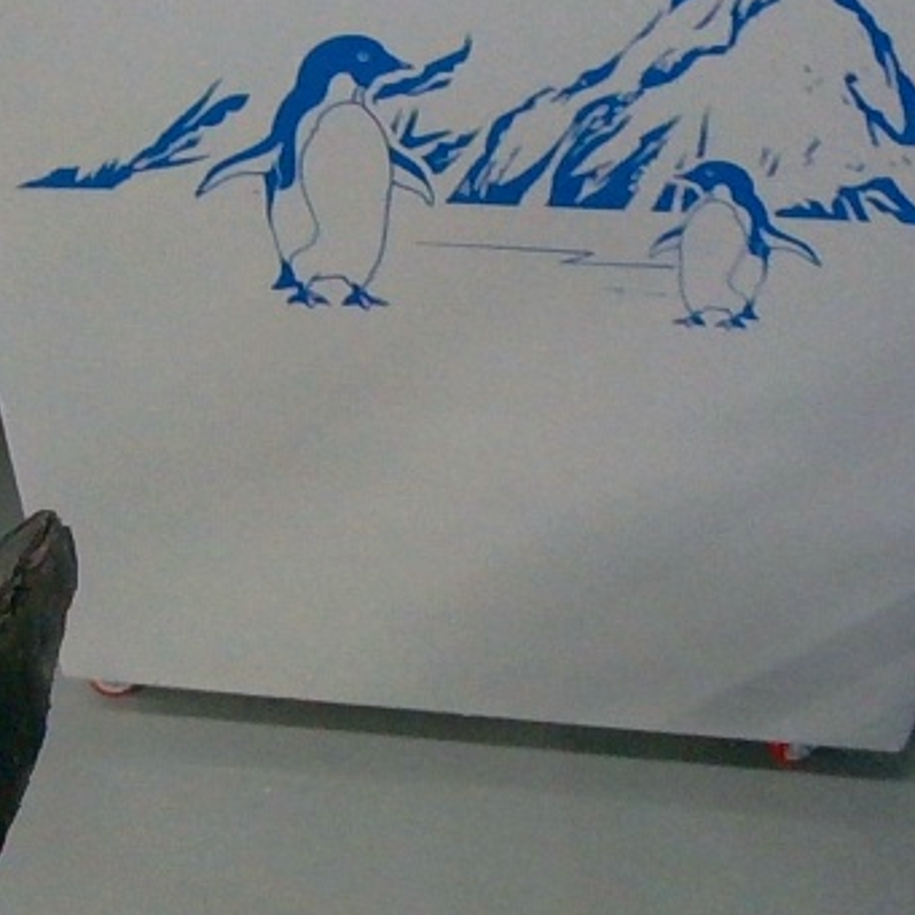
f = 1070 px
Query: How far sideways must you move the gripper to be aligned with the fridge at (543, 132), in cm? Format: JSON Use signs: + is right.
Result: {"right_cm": 4.8}
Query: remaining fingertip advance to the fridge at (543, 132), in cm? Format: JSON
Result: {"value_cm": 32.9}
